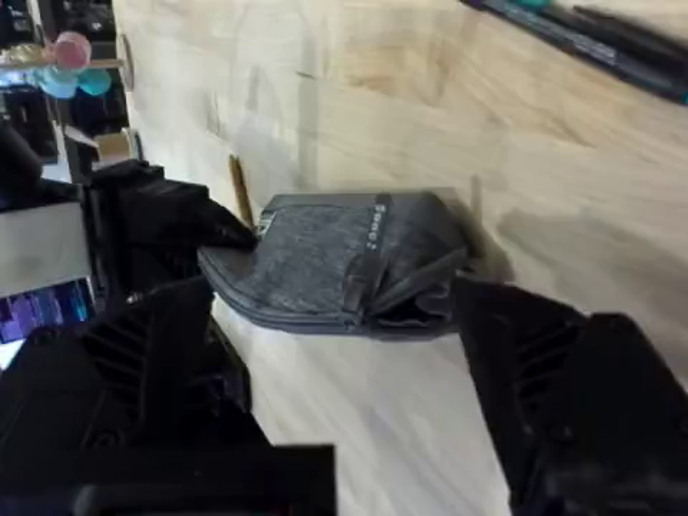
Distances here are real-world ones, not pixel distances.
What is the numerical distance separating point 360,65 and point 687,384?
236 millimetres

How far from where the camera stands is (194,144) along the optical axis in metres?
0.676

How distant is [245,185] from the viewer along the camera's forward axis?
53.9cm

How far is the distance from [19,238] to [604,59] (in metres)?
0.365

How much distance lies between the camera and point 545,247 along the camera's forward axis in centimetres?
22.8

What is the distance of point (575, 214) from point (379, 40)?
0.154 metres

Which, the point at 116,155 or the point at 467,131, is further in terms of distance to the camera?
the point at 116,155

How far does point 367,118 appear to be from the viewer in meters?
0.323

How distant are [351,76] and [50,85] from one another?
776mm

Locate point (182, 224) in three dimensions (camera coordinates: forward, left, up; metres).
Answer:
(0.375, 0.117, 0.024)

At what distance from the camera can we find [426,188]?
28.9 cm

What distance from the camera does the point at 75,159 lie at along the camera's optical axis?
230.7cm

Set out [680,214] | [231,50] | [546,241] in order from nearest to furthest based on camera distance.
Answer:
[680,214]
[546,241]
[231,50]

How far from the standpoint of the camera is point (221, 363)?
721 millimetres

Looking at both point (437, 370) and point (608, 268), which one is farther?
point (437, 370)

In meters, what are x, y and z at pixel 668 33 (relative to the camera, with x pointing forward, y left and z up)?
(0.169, -0.103, 0.072)

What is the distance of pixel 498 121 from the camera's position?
9.29 inches

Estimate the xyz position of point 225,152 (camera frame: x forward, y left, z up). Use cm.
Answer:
(57.3, 13.1, 11.7)

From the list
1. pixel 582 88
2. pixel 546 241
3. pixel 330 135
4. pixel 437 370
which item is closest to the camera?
pixel 582 88

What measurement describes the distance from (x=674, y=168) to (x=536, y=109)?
0.059 meters

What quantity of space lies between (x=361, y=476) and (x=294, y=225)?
0.240 m

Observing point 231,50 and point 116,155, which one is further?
point 116,155

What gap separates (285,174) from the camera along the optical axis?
1.457 ft
